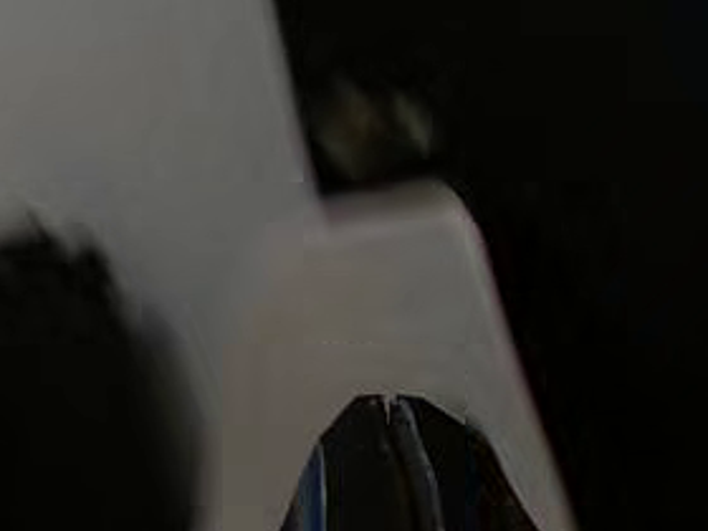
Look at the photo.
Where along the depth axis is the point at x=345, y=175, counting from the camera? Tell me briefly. About 38.2 inches.
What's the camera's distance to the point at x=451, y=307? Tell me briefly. 35.3 inches, roughly.
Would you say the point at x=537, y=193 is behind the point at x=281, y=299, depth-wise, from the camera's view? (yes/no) no
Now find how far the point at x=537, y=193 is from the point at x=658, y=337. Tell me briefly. Roughly 6.1 inches.
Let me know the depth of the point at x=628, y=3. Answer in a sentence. It's roughly 32.6 inches from the lens.
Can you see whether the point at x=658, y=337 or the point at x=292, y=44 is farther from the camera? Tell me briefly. the point at x=292, y=44
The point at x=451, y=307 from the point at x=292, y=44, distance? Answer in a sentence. My estimate is 11.6 inches.
